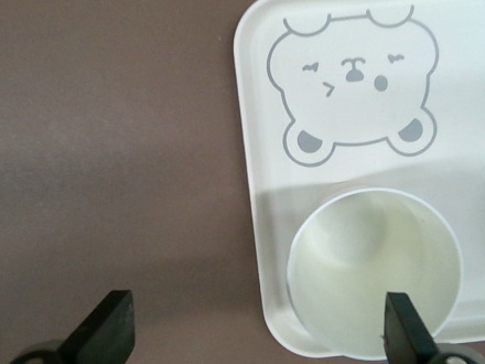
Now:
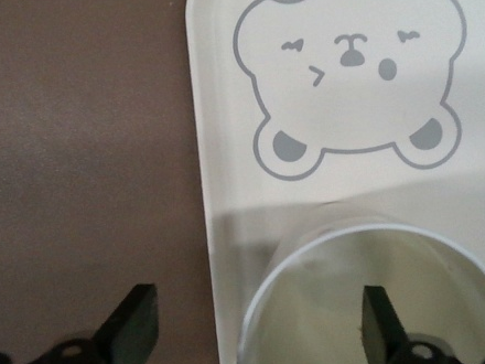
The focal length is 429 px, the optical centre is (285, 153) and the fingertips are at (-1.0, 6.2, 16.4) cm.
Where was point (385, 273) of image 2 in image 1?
[382, 233]
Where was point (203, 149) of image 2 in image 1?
[247, 144]
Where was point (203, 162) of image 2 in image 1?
[248, 154]
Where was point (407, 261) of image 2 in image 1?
[397, 226]
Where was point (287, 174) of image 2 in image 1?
[308, 162]
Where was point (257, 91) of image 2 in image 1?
[285, 101]
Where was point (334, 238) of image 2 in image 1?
[344, 210]
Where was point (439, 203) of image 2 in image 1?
[421, 181]
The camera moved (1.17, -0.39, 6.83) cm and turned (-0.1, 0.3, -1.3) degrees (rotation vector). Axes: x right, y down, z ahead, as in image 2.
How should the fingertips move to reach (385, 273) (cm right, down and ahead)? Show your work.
In image 1: (382, 233)
Lens distortion: small
Without the rotation = (382, 233) rotated by (0.1, -0.3, 1.3) degrees = (378, 234)
Parallax in y = 234 - 273 = -39 px
Pixels from centre = 234 - 153 = 81 px
Depth = (focal length * move down - pixels from centre * move ahead) / parallax = (429 * (-0.39) - 81 * 6.83) / (-39) = (-167.31 - 553.23) / (-39) = -720.54 / (-39) = 18.5 cm
Right of the camera = (x - centre x) * depth / focal length = (385 - 285) * 18.5 / 429 = 4.3 cm
Down from the camera = (y - centre y) * depth / focal length = (273 - 153) * 18.5 / 429 = 5.2 cm
Offset = (right, down, depth) - fingertips = (4.3, 5.2, 18.5) - (-1.0, 6.2, 16.4) = (5.3, -1.0, 2.1) cm
Between the fingers? no
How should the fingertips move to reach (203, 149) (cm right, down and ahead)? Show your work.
In image 1: (247, 144)
Lens distortion: small
Without the rotation = (247, 144) rotated by (0.1, -0.3, 1.3) degrees = (245, 142)
Parallax in x = 245 - 203 = 42 px
Pixels from centre = 245 - 285 = -40 px
Depth = (focal length * move right - pixels from centre * move ahead) / parallax = (429 * 1.17 - (-40) * 6.83) / 42 = (501.93 - (-273.2)) / 42 = 775.13 / 42 = 18.5 cm
Right of the camera = (x - centre x) * depth / focal length = (203 - 285) * 18.5 / 429 = -3.5 cm
Down from the camera = (y - centre y) * depth / focal length = (149 - 153) * 18.5 / 429 = -0.2 cm
Offset = (right, down, depth) - fingertips = (-3.5, -0.2, 18.5) - (-1.0, 6.2, 16.4) = (-2.5, -6.4, 2.1) cm
Between the fingers? no
